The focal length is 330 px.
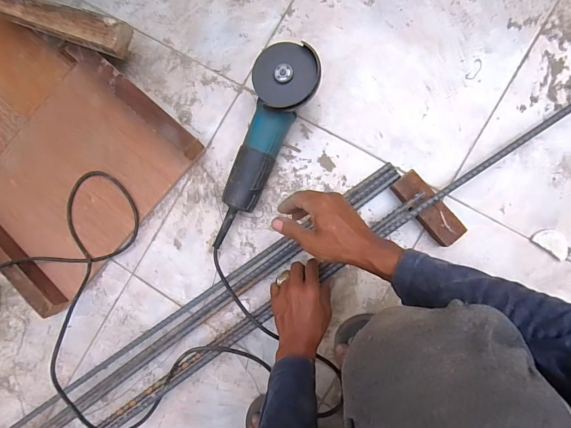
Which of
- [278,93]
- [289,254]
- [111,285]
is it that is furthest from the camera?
[111,285]

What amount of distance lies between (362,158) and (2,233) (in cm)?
68.1

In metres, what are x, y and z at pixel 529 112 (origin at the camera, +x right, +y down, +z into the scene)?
(0.397, -0.166, 0.550)

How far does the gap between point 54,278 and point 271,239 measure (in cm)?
41.0

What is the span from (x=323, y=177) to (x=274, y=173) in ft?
0.283

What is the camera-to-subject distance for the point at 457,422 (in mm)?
160

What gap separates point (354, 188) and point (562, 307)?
0.326m

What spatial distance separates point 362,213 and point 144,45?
1.710ft

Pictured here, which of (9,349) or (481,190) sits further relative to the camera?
(9,349)

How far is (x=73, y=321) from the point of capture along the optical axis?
2.038ft

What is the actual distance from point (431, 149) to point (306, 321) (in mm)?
353

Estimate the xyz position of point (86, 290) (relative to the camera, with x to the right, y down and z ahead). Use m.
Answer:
(-0.374, 0.143, 0.621)

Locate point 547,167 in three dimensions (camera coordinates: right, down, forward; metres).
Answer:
(0.418, -0.075, 0.542)

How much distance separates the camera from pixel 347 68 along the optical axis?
22.77 inches

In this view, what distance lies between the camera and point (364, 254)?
0.369 meters

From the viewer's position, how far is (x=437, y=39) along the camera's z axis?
0.571m

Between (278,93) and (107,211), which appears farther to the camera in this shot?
(107,211)

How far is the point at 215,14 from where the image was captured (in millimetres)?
622

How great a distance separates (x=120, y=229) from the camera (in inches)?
24.01

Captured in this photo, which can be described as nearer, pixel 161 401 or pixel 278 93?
pixel 278 93

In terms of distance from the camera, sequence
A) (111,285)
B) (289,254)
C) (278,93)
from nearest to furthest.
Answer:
(278,93) → (289,254) → (111,285)

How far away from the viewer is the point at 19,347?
0.637 m

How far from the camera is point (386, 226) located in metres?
0.522
